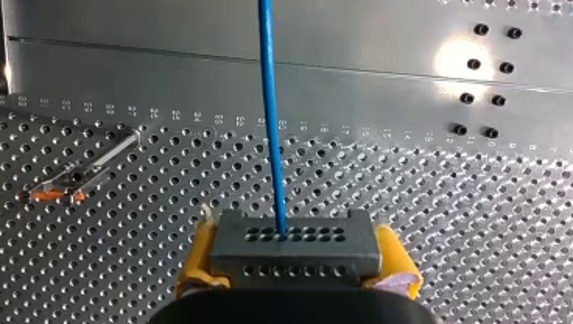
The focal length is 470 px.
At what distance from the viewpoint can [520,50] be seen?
0.424 meters

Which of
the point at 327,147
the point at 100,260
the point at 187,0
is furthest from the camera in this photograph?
the point at 100,260

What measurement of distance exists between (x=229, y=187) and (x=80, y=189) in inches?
6.87

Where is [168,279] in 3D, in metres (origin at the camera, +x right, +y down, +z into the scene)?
(-0.122, 0.122, 0.487)

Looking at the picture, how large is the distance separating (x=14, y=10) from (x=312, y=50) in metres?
0.262

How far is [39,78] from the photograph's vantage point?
42.9 centimetres

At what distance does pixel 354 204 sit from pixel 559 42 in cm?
23.6

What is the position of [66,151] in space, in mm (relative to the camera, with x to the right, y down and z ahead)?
(-210, -10, 450)

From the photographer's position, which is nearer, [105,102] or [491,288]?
[105,102]

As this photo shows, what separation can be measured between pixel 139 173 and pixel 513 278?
397 millimetres

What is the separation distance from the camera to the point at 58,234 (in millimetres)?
472

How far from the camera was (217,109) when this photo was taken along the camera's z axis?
43.8 centimetres

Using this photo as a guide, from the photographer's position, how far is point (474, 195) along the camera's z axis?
1.520ft

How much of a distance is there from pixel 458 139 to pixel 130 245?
1.118 feet

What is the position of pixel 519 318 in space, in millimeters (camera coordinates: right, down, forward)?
(251, 169, 503)

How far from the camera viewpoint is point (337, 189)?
1.512 feet

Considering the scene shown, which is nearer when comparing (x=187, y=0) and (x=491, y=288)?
(x=187, y=0)

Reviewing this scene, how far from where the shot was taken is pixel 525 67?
429 mm

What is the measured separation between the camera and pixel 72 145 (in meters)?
0.446

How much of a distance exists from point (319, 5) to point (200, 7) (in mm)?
104

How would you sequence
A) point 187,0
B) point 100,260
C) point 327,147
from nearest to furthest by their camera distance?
point 187,0
point 327,147
point 100,260

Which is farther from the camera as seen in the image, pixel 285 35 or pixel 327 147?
pixel 327 147

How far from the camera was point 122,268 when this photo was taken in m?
0.483
